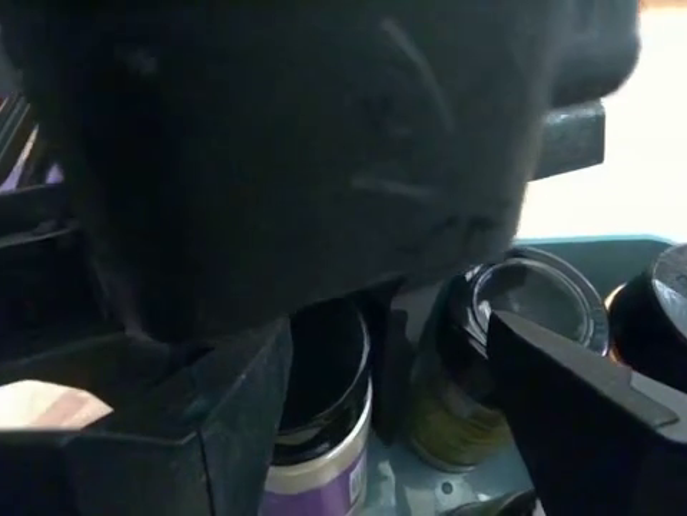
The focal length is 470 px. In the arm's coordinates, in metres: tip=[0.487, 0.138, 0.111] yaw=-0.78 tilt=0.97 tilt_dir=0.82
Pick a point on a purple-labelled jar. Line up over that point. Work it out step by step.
Purple-labelled jar: pixel (322, 417)
Where the gripper would land: (385, 365)
Error right in the image ≈ -0.015 m
Error up in the image ≈ -0.018 m
Image right, in the arm's axes = (cos(yaw), sin(yaw)) = (cos(-0.78), sin(-0.78)) = (0.711, -0.703)
Image up, in the arm's axes = (-sin(yaw), cos(yaw)) = (0.703, 0.711)
Move = error right · image right + error up · image up = -0.015 · (0.711, -0.703) + (-0.018) · (0.703, 0.711) = (-0.023, -0.002) m
New position = tip + move = (0.487, 0.138) + (-0.023, -0.002) = (0.464, 0.136) m
Distance to move = √((-0.023)² + (-0.002)²) = 0.023 m
Lined up before moving (within 0.02 m)? 0.023 ≥ 0.02, so no
